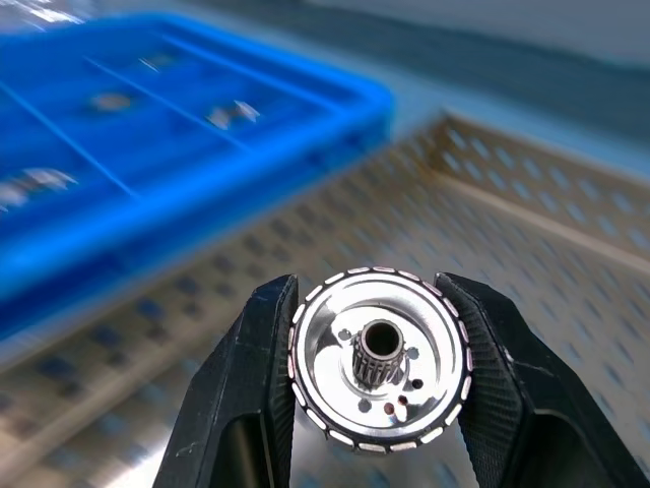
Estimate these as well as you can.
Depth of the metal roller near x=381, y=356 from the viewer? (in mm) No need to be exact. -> 71 mm.
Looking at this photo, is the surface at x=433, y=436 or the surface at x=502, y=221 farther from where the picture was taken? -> The surface at x=502, y=221.
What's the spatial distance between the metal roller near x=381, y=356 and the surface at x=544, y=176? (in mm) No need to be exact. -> 207 mm.
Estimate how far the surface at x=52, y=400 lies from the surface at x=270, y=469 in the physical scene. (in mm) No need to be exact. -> 104 mm.
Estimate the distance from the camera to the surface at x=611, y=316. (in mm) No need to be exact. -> 186 mm.
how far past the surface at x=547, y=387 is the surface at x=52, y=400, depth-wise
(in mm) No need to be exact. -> 68 mm.
